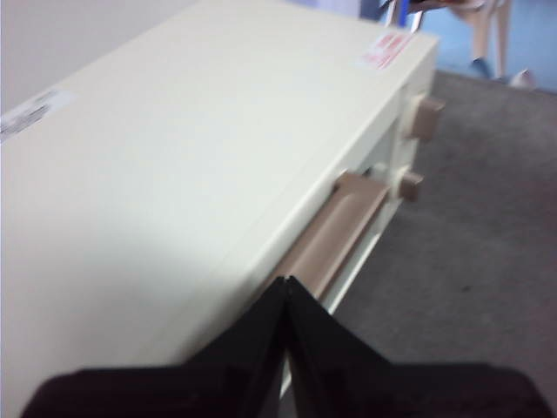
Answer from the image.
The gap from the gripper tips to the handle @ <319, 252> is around 8 centimeters.
